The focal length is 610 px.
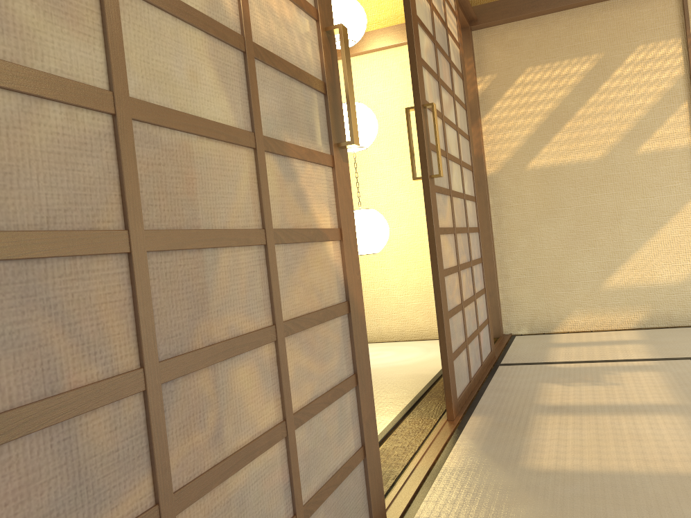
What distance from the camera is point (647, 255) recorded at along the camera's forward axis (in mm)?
4134

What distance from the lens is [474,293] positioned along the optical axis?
326 centimetres

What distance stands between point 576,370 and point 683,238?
62.9 inches

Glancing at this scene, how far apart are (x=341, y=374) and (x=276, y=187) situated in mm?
487

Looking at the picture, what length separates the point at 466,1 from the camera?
399cm

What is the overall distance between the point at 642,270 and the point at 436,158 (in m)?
2.22

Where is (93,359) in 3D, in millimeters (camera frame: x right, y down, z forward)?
(-298, 120, 730)

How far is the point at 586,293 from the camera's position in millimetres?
4280

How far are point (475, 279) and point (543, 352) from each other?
70cm

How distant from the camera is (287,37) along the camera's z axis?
52.7 inches

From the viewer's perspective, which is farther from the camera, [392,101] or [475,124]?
[392,101]

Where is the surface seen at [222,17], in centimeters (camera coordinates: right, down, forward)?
(-22, -43, 109)

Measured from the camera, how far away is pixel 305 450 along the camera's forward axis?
1.23m

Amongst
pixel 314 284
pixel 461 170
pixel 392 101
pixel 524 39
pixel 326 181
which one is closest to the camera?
pixel 314 284

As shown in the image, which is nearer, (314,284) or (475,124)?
(314,284)

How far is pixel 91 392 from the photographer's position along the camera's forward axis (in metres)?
0.72

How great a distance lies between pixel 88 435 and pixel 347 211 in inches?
37.6

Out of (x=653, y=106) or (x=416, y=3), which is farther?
(x=653, y=106)

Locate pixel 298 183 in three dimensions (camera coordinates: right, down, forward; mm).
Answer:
(-101, -163, 1319)

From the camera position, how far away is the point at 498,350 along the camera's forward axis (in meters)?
3.90

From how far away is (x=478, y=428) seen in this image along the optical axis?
234 cm

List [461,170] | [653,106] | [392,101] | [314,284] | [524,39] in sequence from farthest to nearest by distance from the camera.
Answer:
[392,101]
[524,39]
[653,106]
[461,170]
[314,284]

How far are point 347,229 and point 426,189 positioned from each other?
3.32 feet
